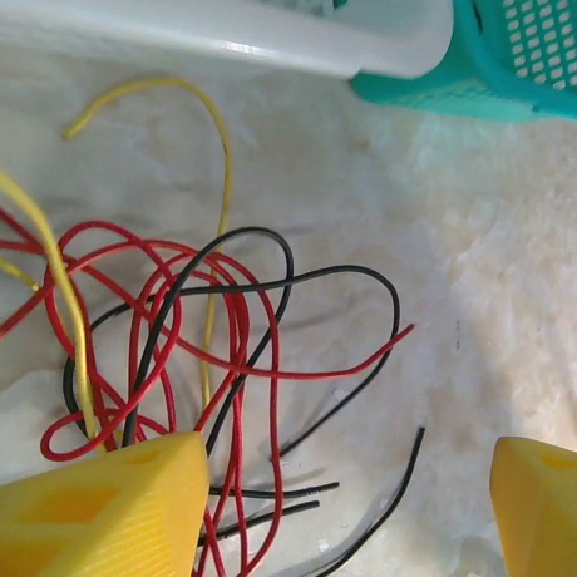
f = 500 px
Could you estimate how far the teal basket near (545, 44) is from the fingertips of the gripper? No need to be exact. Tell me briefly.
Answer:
Roughly 0.43m.
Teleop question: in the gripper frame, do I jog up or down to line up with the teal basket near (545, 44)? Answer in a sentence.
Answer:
Go up.
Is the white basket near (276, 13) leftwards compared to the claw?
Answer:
yes
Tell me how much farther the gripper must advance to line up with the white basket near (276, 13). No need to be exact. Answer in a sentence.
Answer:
The white basket near (276, 13) is 0.09m ahead.
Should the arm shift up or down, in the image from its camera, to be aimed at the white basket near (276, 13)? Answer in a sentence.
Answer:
That's a move up.
